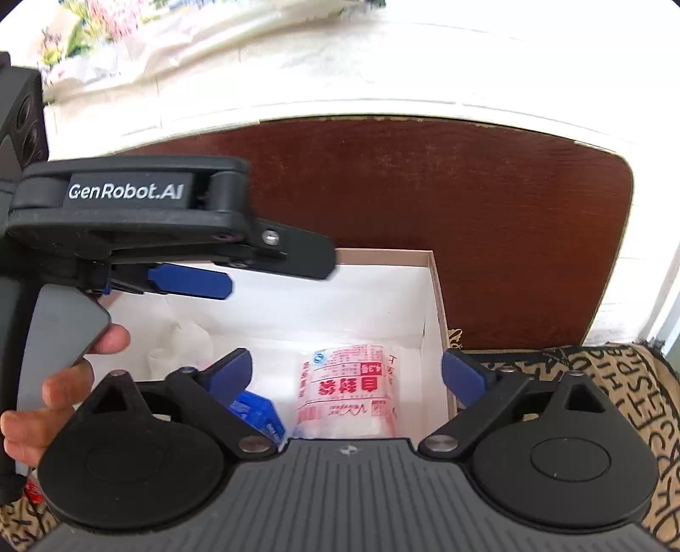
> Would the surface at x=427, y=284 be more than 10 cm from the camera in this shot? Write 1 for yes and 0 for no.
1
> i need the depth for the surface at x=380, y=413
Around 23.2 cm
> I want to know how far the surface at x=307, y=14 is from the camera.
Around 19.0 cm
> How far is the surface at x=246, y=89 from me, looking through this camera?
Around 24.7 cm
